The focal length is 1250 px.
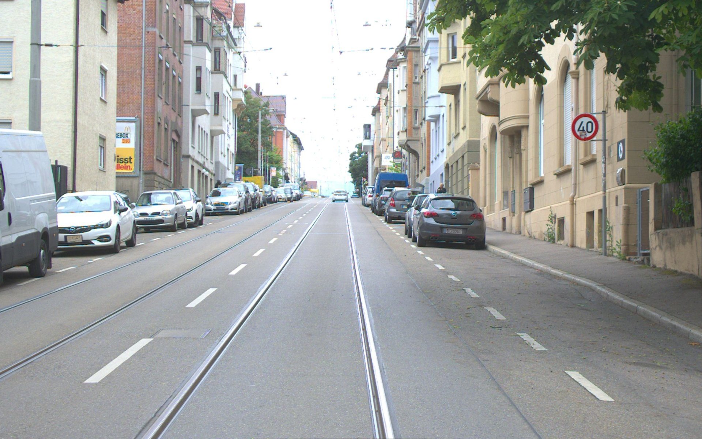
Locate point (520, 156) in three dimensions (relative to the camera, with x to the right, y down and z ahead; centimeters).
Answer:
(550, -187, 4009)

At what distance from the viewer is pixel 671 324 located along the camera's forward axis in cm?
1530

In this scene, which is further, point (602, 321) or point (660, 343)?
point (602, 321)

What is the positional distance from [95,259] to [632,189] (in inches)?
440

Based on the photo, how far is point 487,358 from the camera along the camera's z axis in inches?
465

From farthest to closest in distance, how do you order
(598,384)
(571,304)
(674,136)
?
1. (674,136)
2. (571,304)
3. (598,384)

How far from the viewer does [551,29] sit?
15.2 meters

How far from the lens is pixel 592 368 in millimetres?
11209

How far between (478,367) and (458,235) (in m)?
21.8

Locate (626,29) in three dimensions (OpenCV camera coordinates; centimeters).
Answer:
(299, -199, 1348)

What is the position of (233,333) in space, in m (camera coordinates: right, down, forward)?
(-1.24, 1.27, 13.49)

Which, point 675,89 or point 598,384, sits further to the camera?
point 675,89

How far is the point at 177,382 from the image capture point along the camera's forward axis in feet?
33.0

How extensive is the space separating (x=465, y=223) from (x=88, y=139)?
1749 centimetres

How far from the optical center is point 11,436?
773cm

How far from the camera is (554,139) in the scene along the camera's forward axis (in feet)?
119

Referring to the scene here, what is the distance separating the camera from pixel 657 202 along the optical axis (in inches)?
950

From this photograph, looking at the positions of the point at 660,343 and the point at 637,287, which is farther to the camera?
the point at 637,287

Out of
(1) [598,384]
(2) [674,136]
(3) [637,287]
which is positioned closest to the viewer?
(1) [598,384]

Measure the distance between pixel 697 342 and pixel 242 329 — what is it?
505 cm

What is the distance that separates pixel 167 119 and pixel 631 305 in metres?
49.0

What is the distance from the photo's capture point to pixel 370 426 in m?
8.31

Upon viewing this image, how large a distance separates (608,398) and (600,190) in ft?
62.7
